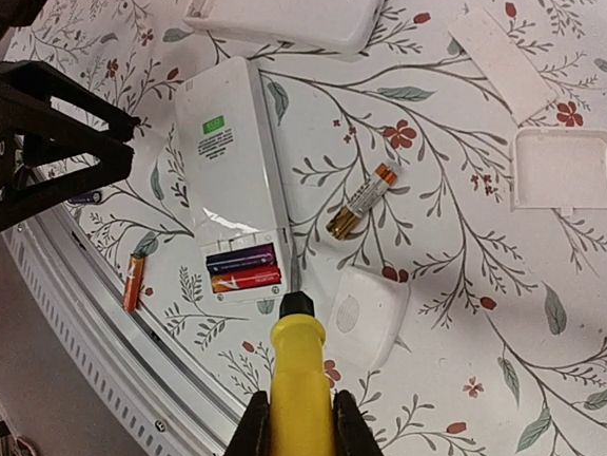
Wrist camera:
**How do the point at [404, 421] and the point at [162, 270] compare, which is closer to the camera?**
the point at [404, 421]

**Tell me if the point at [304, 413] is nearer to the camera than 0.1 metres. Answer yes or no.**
yes

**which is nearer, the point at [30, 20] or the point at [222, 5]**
the point at [30, 20]

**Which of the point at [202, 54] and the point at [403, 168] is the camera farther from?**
the point at [202, 54]

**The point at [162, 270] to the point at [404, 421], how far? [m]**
0.180 metres

